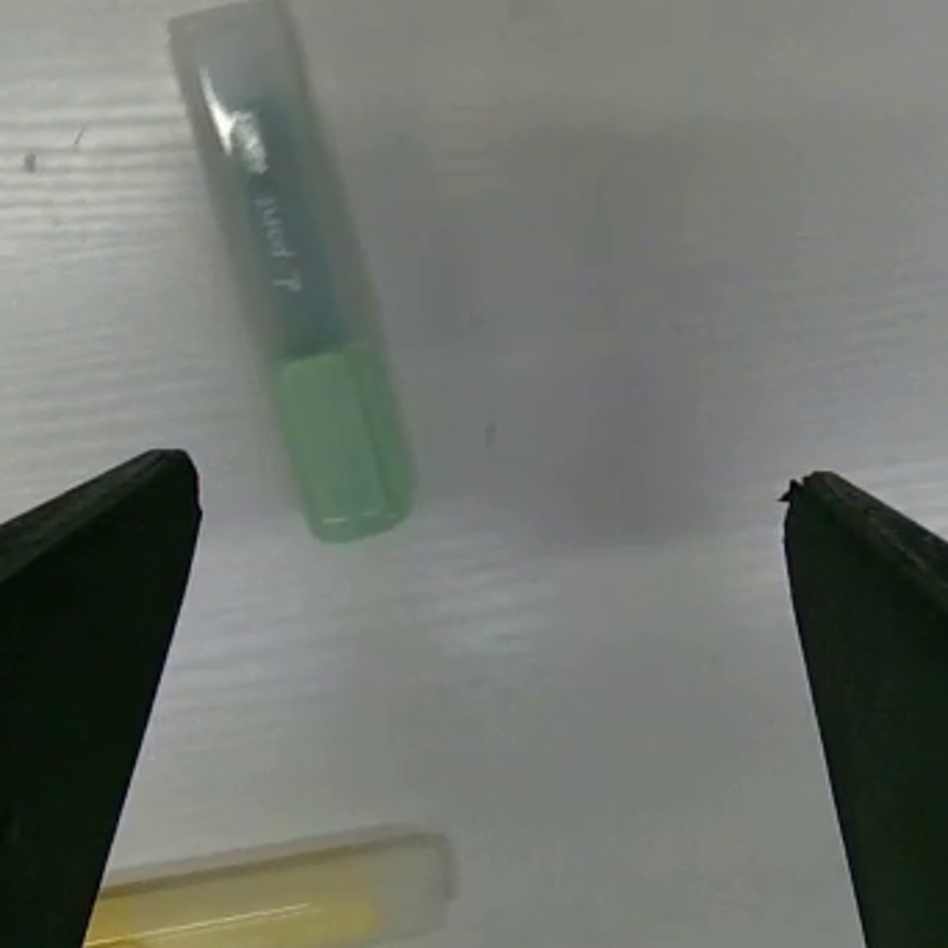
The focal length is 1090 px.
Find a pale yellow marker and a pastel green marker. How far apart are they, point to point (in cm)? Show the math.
Pale yellow marker: pixel (286, 907), depth ≈ 27.1 cm
Pastel green marker: pixel (267, 159), depth ≈ 22.8 cm
Gap in the image plane ≈ 17.9 cm
Depth gap = 27.1 - 22.8 = 4.3 cm
Straight-line distance = sqrt(gap in the image plane^2 + depth gap^2) = sqrt(17.9^2 + 4.3^2) = 18.4 cm
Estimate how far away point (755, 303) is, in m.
0.254
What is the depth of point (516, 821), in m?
0.279
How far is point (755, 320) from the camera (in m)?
0.255
